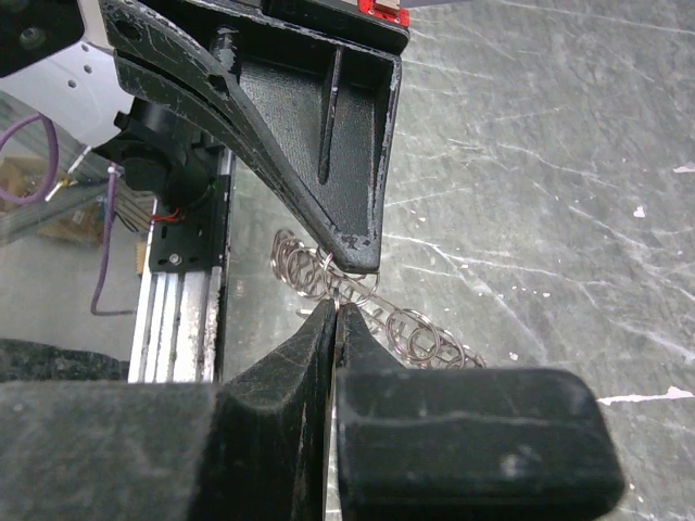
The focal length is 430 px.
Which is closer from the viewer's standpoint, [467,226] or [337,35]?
[337,35]

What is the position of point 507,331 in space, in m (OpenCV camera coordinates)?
(0.146, 0.071, 0.410)

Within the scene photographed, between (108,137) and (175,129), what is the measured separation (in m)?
0.055

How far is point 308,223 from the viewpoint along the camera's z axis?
6.12 inches

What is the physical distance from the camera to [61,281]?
1.206m

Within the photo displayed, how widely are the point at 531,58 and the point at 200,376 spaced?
20.73 inches

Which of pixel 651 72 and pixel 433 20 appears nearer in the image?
pixel 651 72

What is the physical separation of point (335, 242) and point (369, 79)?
2.63 inches

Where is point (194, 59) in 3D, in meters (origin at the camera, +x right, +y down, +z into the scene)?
(-0.052, -0.064, 0.138)

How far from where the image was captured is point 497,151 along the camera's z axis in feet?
1.568

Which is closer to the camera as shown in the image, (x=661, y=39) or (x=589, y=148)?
(x=589, y=148)

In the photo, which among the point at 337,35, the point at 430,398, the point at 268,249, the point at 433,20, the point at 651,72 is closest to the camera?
the point at 430,398

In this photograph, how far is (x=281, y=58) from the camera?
15.5cm

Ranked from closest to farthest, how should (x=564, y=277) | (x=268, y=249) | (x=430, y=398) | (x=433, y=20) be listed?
(x=430, y=398) < (x=564, y=277) < (x=268, y=249) < (x=433, y=20)

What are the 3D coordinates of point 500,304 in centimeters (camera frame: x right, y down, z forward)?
(14.2, 4.6, 41.9)

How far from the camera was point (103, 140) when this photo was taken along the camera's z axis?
13.76 inches

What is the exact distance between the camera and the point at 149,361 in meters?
0.432

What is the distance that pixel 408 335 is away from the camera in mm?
415

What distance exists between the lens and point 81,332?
3.751ft

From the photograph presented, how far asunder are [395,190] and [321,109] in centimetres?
32.0

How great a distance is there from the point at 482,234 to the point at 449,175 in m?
0.079

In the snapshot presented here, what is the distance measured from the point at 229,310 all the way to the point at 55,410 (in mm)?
430

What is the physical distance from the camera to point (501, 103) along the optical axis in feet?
1.639
